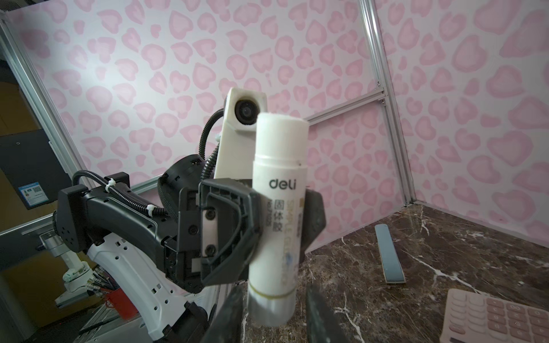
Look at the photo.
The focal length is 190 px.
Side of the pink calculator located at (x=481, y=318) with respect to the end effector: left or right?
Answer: right
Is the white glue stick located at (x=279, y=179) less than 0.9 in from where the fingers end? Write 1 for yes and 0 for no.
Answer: 0
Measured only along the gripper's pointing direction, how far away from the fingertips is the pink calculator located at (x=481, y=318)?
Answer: about 11.1 cm
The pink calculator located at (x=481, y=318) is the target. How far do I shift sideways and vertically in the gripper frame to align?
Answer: right: 33.7 cm, down: 24.7 cm
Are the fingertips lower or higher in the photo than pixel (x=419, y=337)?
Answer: higher
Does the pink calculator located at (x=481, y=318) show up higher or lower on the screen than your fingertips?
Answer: lower
